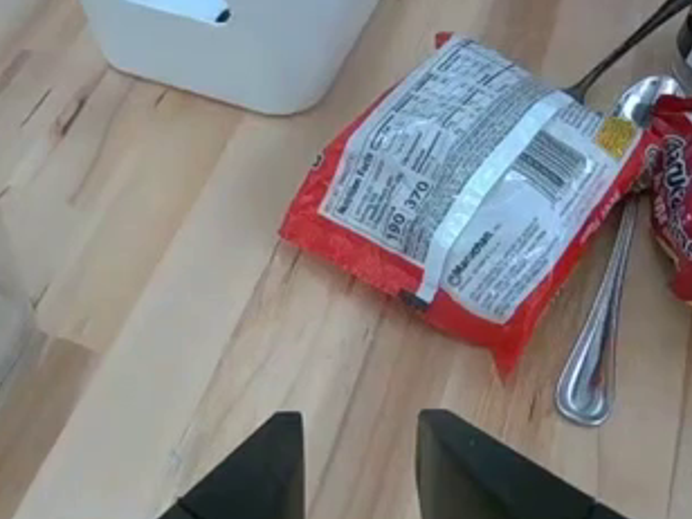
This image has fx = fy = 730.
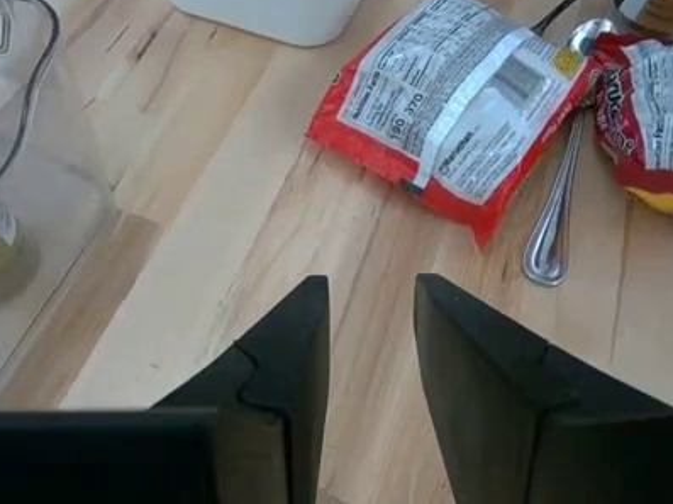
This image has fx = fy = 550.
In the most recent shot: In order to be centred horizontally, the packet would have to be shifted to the left.
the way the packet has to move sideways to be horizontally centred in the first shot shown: left.
